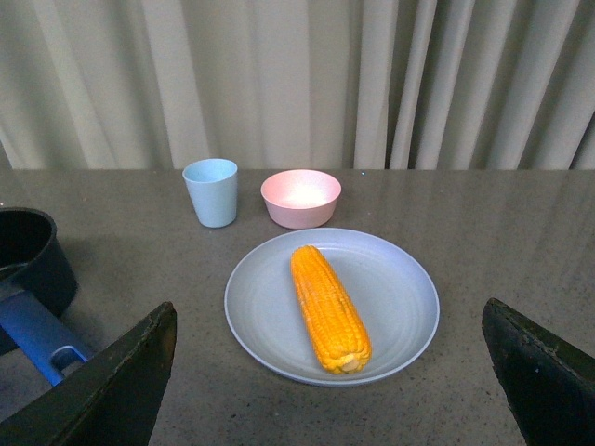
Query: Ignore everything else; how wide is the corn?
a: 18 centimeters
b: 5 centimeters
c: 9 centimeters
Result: b
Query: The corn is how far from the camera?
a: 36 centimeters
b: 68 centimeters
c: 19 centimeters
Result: a
